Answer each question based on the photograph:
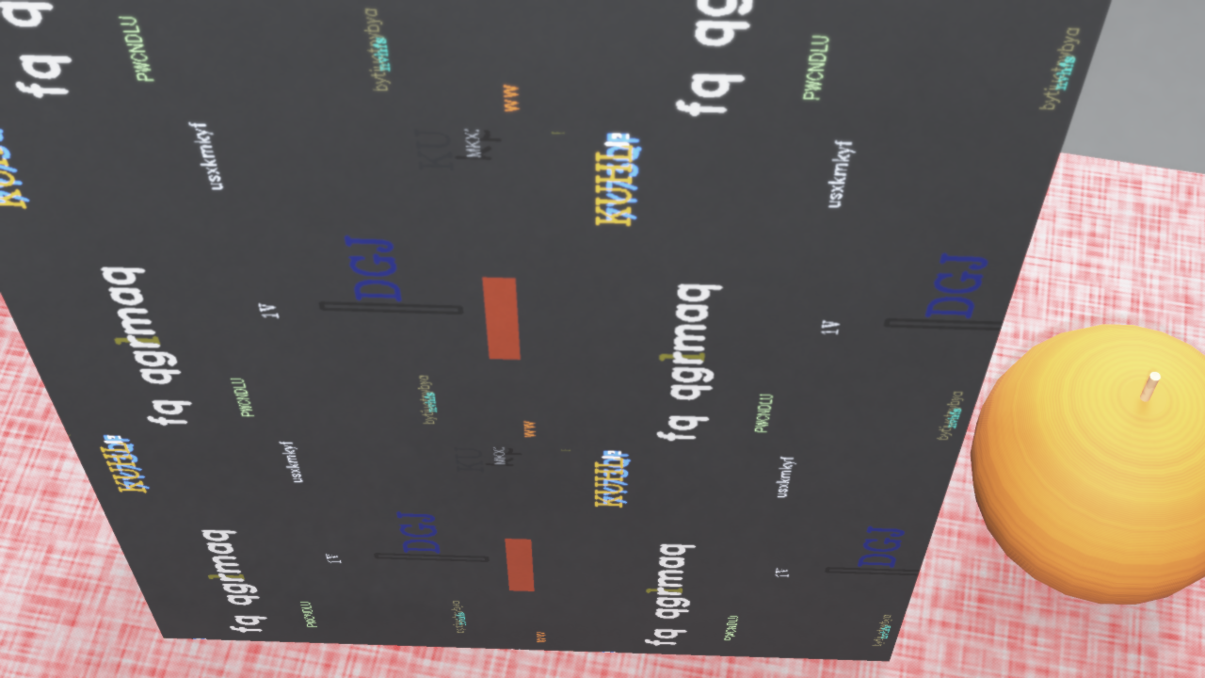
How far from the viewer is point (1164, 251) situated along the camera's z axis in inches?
22.82

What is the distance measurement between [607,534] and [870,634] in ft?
0.28

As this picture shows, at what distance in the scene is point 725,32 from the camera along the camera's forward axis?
0.30 meters

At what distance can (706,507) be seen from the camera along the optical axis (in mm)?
434

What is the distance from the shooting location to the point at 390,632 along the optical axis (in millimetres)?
500

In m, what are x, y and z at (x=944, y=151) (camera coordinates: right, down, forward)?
(0.058, -0.032, 0.322)

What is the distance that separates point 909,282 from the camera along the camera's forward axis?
355mm

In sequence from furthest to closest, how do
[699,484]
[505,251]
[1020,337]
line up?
[1020,337], [699,484], [505,251]

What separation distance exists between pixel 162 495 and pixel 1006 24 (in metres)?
0.23

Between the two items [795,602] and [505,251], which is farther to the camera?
[795,602]

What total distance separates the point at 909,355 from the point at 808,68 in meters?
0.09

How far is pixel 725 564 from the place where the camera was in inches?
18.08

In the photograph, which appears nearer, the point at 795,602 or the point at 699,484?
the point at 699,484

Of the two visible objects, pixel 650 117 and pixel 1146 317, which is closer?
pixel 650 117

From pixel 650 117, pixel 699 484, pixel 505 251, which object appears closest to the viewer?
pixel 650 117

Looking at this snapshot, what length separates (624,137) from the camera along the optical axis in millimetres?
321

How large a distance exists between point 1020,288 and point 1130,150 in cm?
95.4

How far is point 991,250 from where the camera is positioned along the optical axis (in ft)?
1.13

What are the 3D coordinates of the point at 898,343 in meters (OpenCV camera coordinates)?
(0.059, 0.001, 0.373)

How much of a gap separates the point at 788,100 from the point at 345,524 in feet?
0.60

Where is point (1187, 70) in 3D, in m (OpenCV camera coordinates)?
(0.471, -0.216, 1.517)

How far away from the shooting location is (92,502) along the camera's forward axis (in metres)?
0.53

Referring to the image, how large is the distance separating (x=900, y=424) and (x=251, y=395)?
13.7cm
